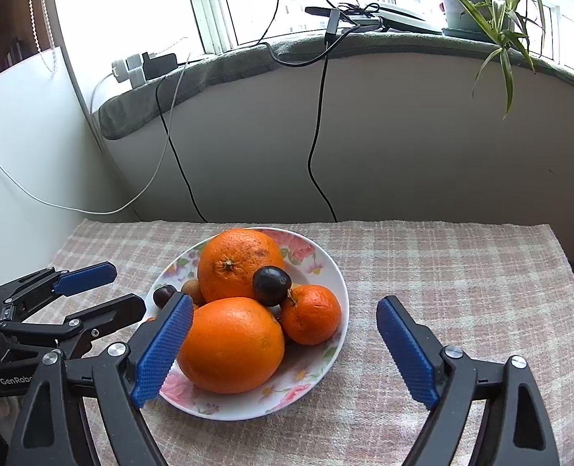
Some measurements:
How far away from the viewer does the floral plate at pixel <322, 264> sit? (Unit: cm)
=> 21.3 cm, roughly.
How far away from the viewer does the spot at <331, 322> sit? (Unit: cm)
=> 15.4 cm, roughly.
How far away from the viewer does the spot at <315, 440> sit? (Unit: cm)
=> 13.6 cm, roughly.
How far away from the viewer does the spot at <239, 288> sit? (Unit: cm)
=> 18.3 cm, roughly.
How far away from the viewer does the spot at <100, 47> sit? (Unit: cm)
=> 37.9 cm, roughly.
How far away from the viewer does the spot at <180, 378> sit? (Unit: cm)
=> 16.4 cm, roughly.
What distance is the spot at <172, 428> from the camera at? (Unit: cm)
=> Somewhere near 14.9 cm.
